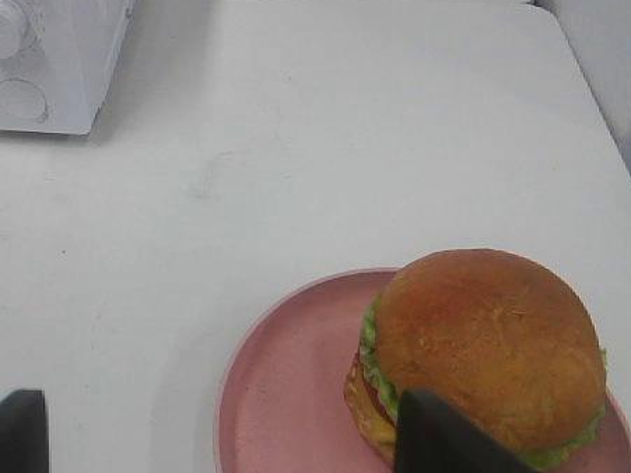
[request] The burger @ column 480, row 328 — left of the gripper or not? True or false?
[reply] false
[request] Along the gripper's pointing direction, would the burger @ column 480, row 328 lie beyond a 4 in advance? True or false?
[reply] true
